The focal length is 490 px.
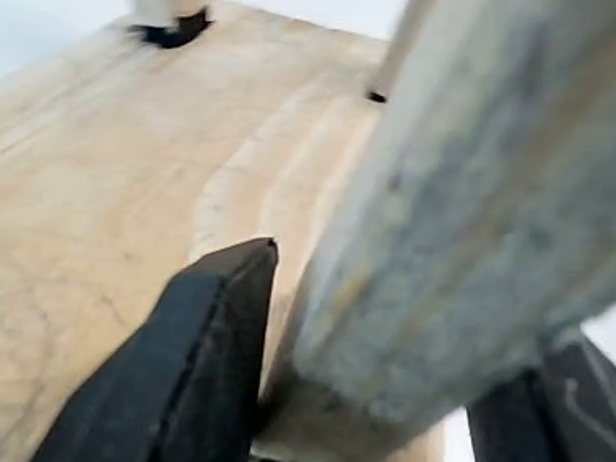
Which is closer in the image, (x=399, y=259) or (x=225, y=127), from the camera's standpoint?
(x=399, y=259)

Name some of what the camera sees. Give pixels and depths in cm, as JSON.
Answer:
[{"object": "board", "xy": [59, 251], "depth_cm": 12.0}]

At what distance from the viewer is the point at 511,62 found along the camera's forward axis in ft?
0.129

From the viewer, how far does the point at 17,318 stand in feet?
0.347

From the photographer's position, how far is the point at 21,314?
0.350 feet

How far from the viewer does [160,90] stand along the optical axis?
0.607 feet

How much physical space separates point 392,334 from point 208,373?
0.077 feet

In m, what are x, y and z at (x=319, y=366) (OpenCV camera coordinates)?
(0.002, 0.018, 0.067)

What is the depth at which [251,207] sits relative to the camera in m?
0.150

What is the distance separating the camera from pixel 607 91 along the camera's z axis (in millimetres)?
38

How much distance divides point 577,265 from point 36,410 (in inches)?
3.68

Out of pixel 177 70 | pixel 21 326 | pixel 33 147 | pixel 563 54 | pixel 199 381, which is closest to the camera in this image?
pixel 563 54

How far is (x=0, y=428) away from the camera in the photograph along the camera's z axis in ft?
0.304

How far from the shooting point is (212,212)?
0.145 m

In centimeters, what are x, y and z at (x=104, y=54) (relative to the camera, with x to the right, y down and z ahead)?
(-8.2, -7.2, 20.5)

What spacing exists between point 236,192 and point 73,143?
1.92 inches

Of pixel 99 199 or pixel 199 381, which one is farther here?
pixel 99 199

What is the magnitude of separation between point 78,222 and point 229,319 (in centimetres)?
7.7
